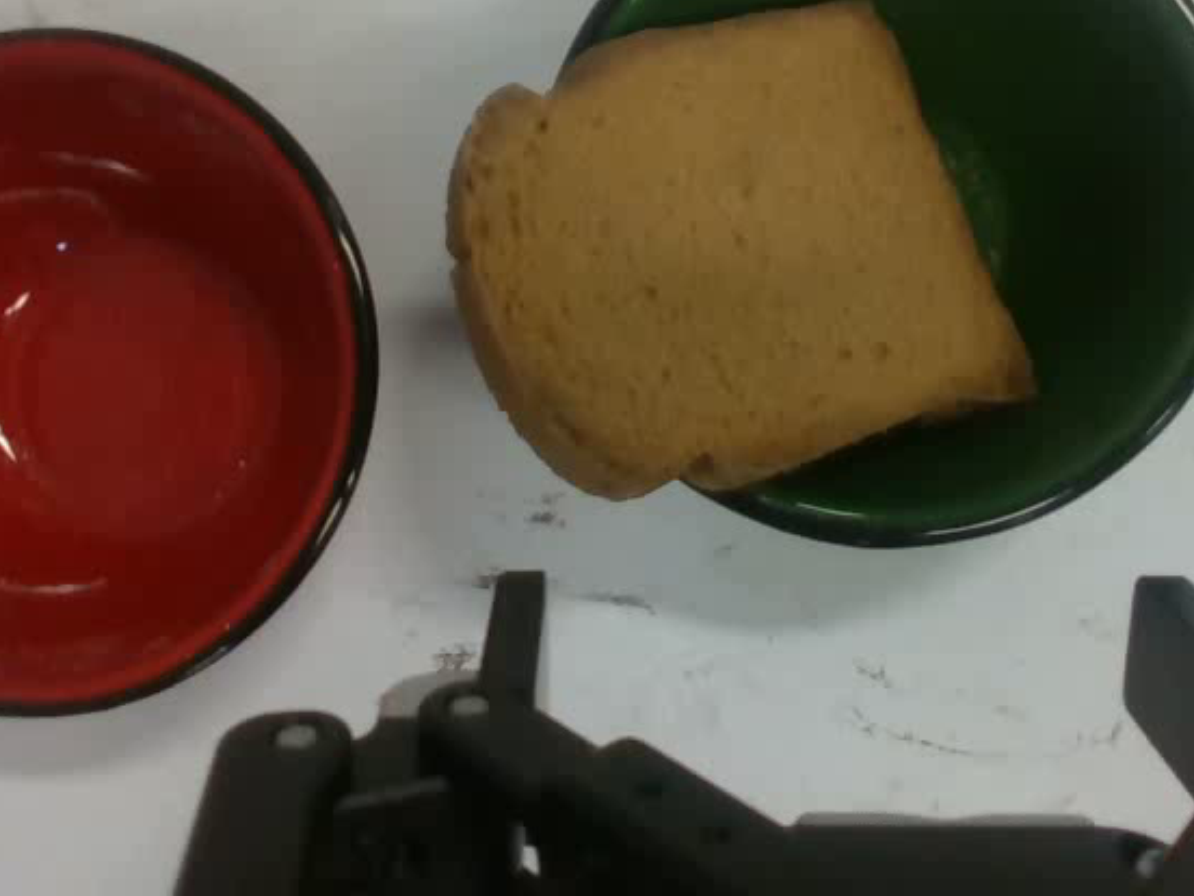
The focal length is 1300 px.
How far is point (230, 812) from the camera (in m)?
0.11
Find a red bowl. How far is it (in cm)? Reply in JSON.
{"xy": [113, 366], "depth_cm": 34.9}
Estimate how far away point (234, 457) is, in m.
0.35
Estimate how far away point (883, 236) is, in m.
0.28
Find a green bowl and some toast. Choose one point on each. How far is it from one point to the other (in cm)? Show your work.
Green bowl: pixel (1097, 161), depth ~ 31.2 cm
Toast: pixel (719, 258), depth ~ 27.0 cm
Difference in the image plane ~ 9.6 cm
Depth difference = 31.2 - 27.0 = 4.2 cm
Total distance = sqrt(difference in the image plane**2 + depth difference**2) = sqrt(9.6**2 + 4.2**2) = 10.5 cm
